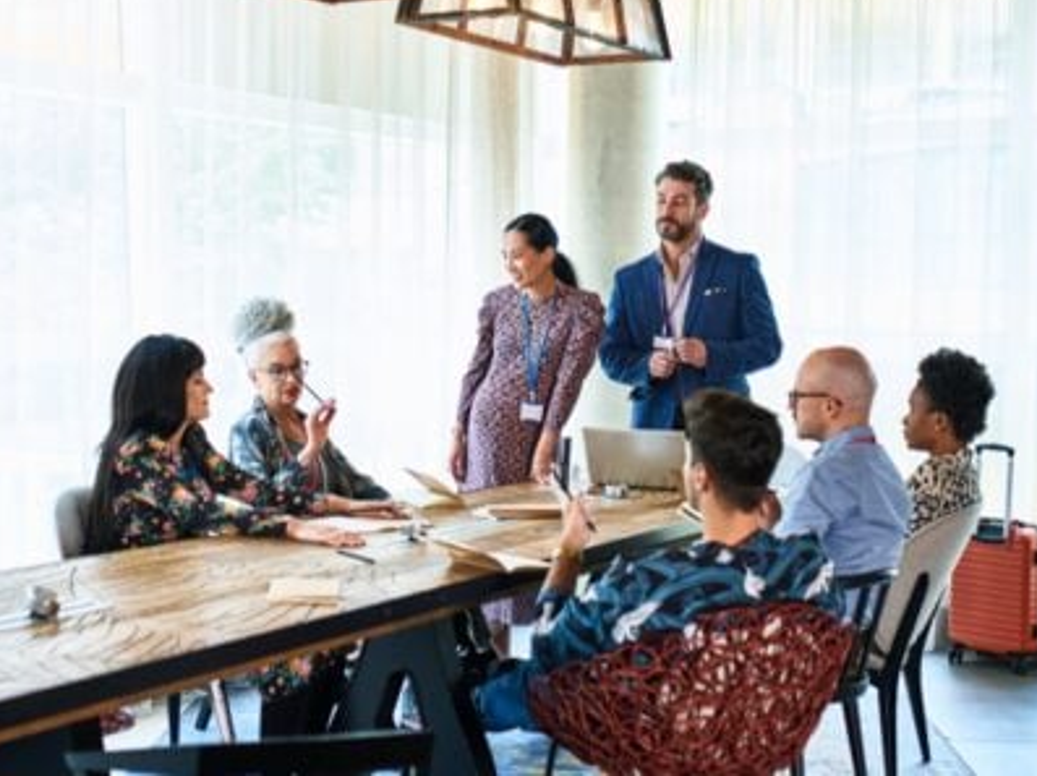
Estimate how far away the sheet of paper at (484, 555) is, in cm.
359.4
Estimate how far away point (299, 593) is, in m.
3.156
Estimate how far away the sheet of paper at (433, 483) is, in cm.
447.3
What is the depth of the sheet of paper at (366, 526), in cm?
404.3
